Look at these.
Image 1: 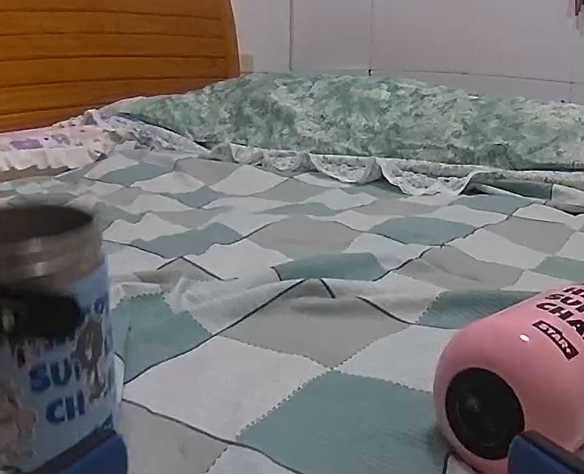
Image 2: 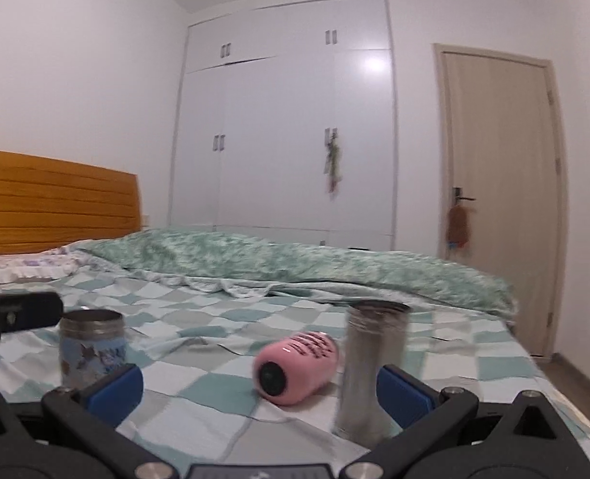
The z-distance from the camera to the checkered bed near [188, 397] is 39.4 centimeters.
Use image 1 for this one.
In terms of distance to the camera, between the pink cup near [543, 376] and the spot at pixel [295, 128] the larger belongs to the spot at pixel [295, 128].
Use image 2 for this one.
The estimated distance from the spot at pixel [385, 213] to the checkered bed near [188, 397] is 199.9 centimeters.
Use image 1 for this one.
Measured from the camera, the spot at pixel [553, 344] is 23.6 centimeters away.
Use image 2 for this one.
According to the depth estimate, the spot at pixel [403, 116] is 219.9 centimeters from the camera.
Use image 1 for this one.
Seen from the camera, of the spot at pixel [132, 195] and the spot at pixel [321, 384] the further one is the spot at pixel [132, 195].
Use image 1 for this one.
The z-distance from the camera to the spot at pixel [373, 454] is 26.9 centimeters.
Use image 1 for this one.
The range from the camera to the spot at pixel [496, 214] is 76.4 centimeters.
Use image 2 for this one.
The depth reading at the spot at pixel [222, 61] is 262.7 centimeters.
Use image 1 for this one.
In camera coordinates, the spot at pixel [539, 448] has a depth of 11.1 centimeters.
